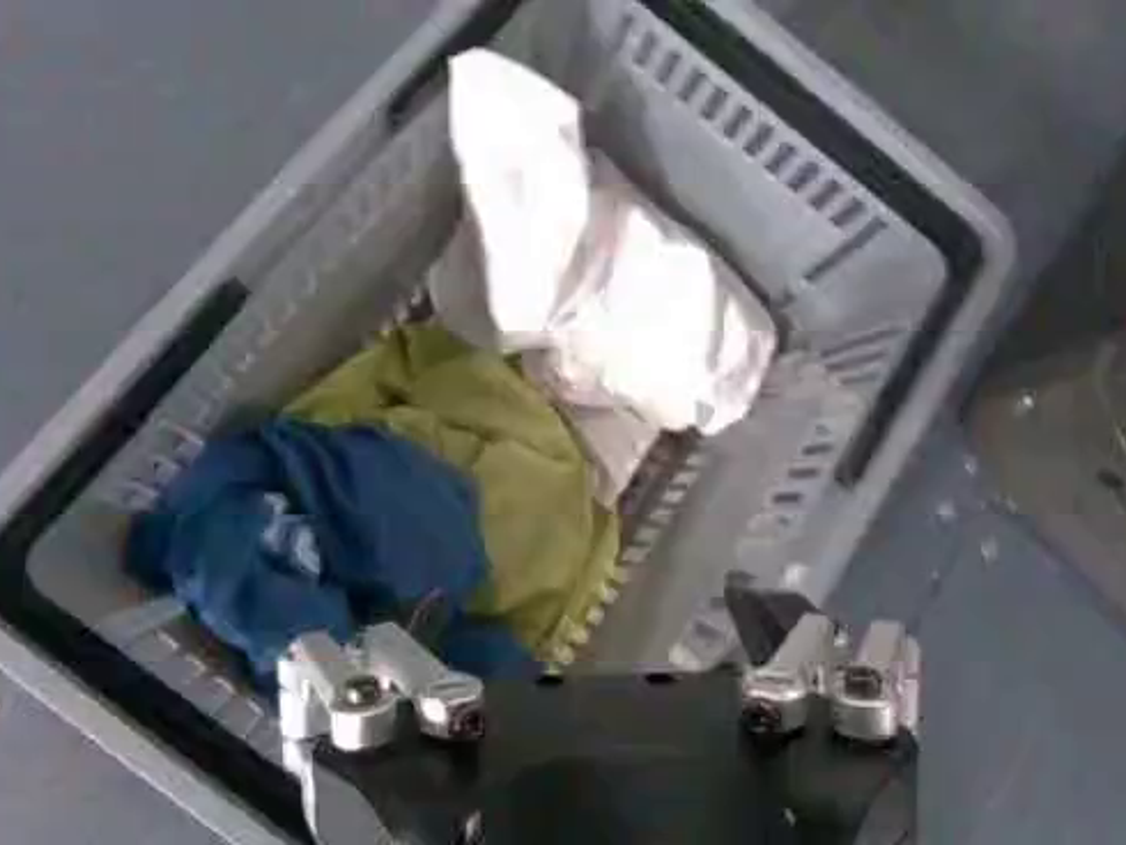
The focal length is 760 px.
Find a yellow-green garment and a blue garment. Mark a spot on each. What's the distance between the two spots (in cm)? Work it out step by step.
Yellow-green garment: pixel (423, 386), depth ≈ 48.0 cm
Blue garment: pixel (311, 531), depth ≈ 37.3 cm
Difference across the image ≈ 8.6 cm
Depth difference = 48.0 − 37.3 = 10.7 cm
Distance = √(difference across the image² + depth difference²) = √(8.6² + 10.7²) = 13.7 cm
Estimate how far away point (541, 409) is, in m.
0.48
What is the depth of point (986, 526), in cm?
59.7
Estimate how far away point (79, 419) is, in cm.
28.2
